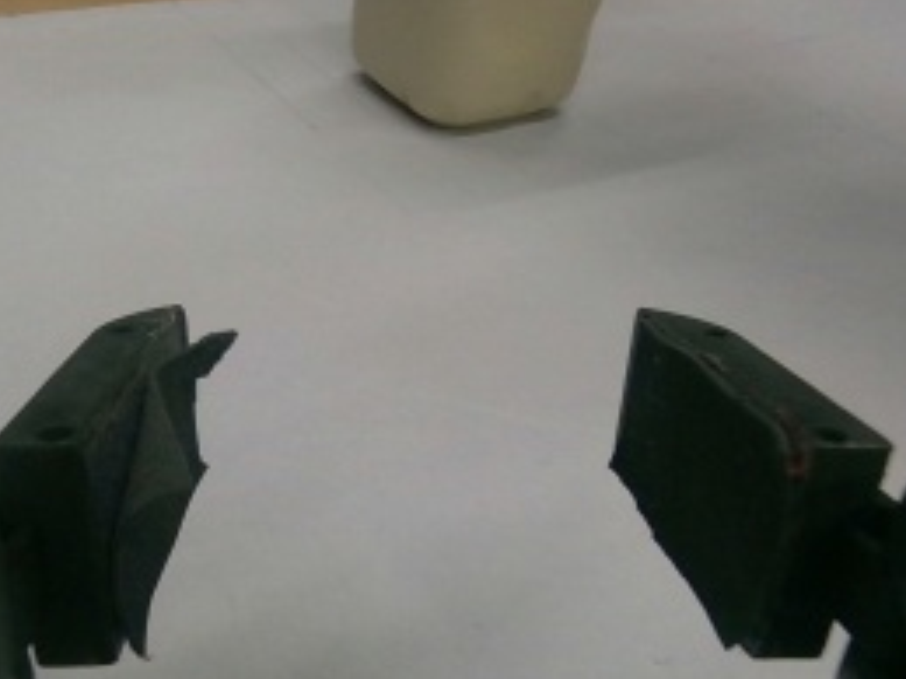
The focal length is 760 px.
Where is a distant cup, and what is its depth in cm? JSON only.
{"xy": [477, 54], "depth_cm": 28.5}
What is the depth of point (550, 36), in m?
0.294
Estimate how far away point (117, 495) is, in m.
0.083
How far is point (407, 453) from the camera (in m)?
0.190
